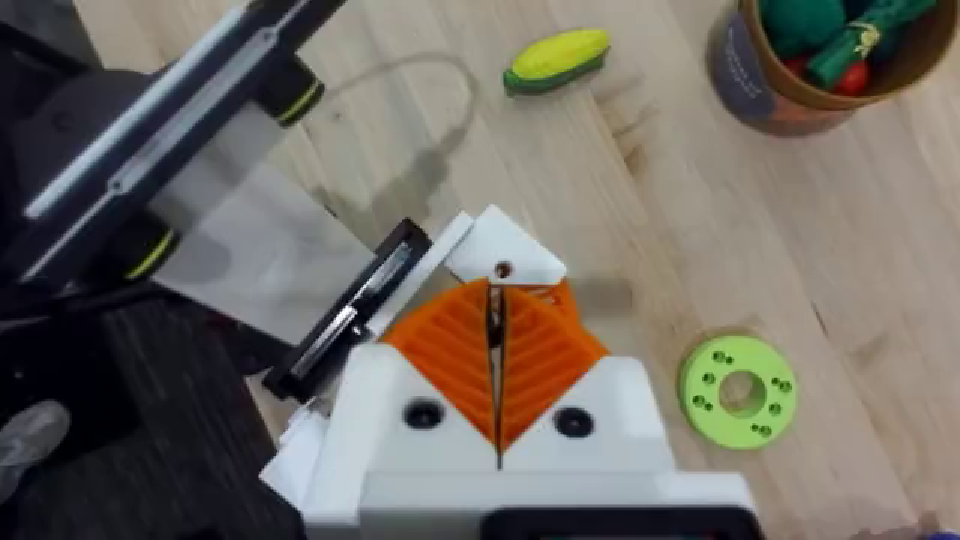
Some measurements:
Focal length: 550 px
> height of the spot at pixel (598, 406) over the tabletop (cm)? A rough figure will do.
36
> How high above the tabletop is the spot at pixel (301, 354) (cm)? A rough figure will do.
20
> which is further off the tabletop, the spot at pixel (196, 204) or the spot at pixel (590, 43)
spot at pixel (196, 204)
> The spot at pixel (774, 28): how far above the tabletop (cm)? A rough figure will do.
5
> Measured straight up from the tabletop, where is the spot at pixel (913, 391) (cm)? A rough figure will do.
0
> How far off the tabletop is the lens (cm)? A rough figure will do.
45
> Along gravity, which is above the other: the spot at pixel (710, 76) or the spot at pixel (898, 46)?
spot at pixel (898, 46)
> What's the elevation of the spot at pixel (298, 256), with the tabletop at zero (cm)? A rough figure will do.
23
